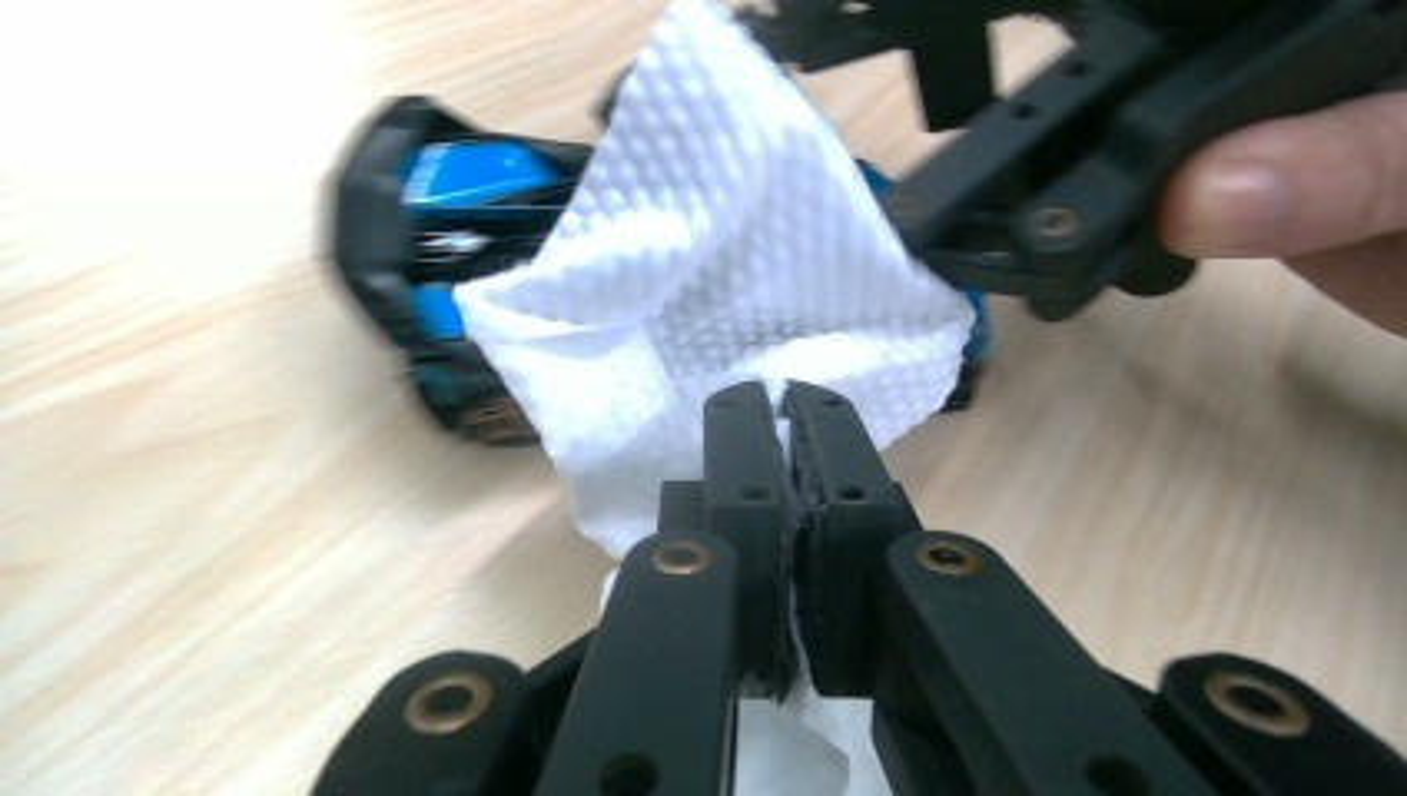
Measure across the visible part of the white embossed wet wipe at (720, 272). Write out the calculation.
Physical size ~ 5.7 cm
Endpoints: (532, 419), (854, 169)
Size in the image = sqrt((854 - 532)**2 + (419 - 169)**2) = 408 px
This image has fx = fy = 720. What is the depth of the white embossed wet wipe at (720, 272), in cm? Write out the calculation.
Distance from the camera = focal length * physical size / size in the image = 720 * 5.7 / 408 = 10.1 cm
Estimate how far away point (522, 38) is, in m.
0.223
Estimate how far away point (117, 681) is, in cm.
10.9
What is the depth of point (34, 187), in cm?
15.2
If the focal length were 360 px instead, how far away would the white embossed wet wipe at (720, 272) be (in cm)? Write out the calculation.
Distance from the camera = focal length * physical size / size in the image = 360 * 5.7 / 408 = 5.0 cm
